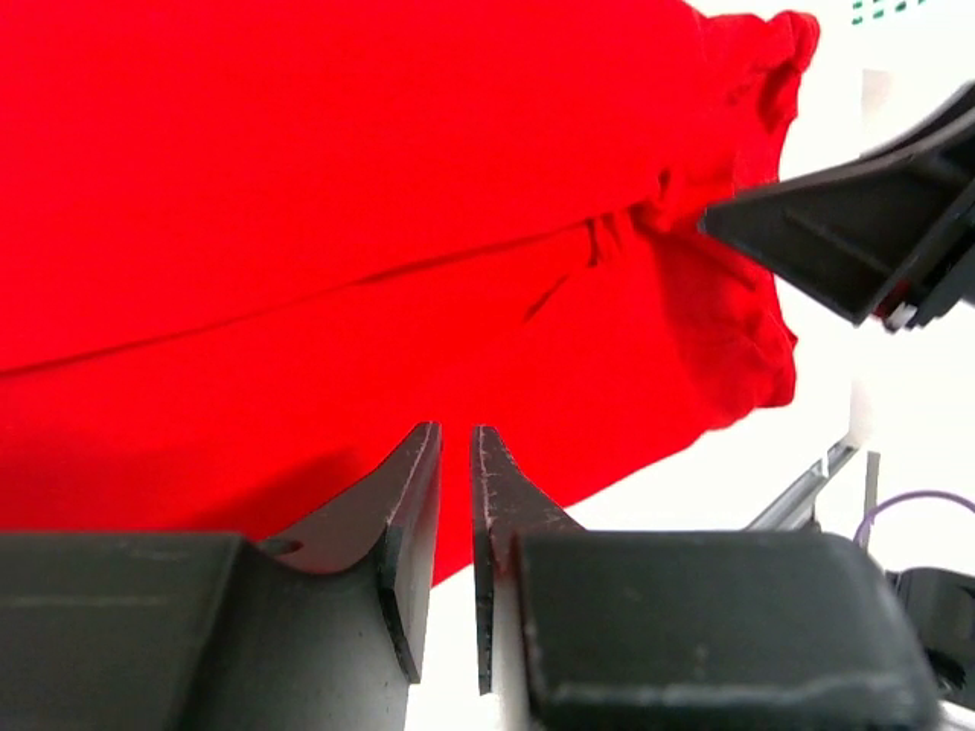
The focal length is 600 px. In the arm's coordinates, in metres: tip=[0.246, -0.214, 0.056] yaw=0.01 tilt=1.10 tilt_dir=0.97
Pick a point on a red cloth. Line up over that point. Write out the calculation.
Red cloth: pixel (306, 229)
Going straight down, the gripper lands at: (358, 422)
Error right in the picture: about -0.017 m
Error up in the picture: about 0.053 m
Picture right, in the arm's axes = (cos(yaw), sin(yaw)) = (cos(0.01), sin(0.01)) = (1.000, 0.010)
Picture up, in the arm's axes = (-sin(yaw), cos(yaw)) = (-0.010, 1.000)
Move = error right * picture right + error up * picture up = -0.017 * (1.000, 0.010) + 0.053 * (-0.010, 1.000) = (-0.018, 0.053) m
New position = tip + move = (0.246, -0.214) + (-0.018, 0.053) = (0.228, -0.161) m
Distance to move = sqrt((-0.018)^2 + 0.053^2) = 0.056 m
Lined up to begin with (within 0.02 m)? 0.056 >= 0.02, so no
